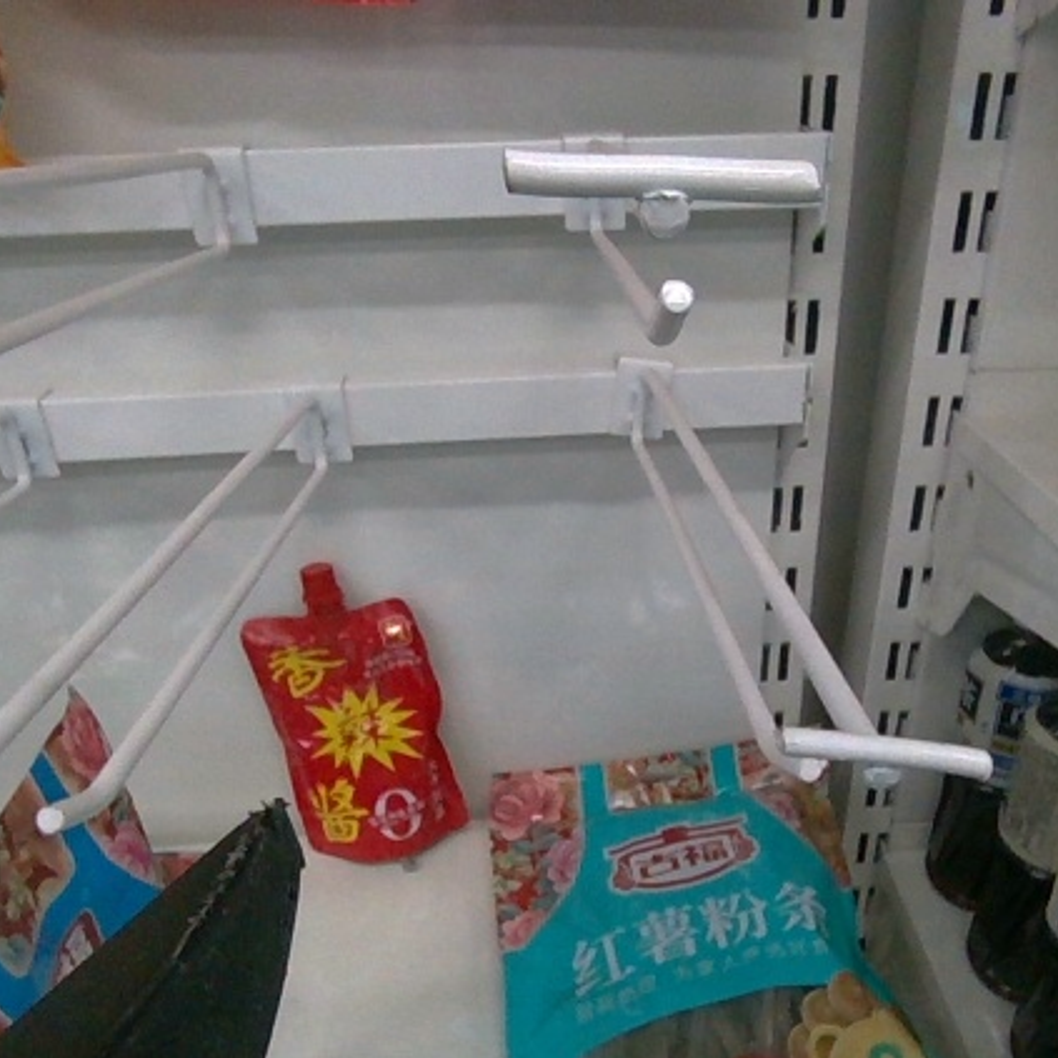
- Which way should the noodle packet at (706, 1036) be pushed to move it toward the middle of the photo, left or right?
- left
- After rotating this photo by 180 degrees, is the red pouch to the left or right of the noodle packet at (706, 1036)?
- right
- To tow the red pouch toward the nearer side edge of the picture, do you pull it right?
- no
